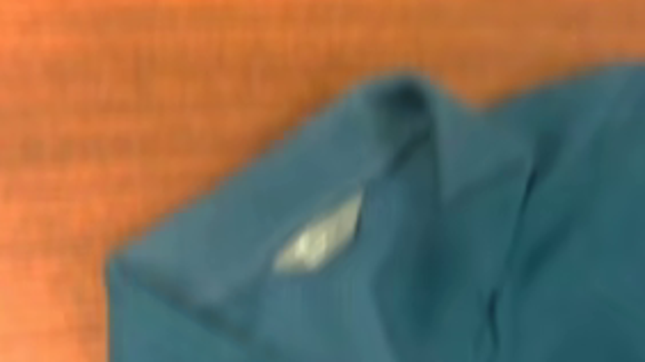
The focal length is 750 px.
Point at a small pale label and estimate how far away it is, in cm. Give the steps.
Location: (325, 234)
Edges: (284, 271), (361, 206)
Size in the image = √((361 - 284)² + (271 - 206)²) = 101 px
Physical size ≈ 4.2 cm
Depth = focal length · physical size / size in the image = 750 · 4.2 / 101 = 31.2 cm
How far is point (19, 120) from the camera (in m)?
0.301
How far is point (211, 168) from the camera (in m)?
0.306
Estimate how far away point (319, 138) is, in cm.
31.3
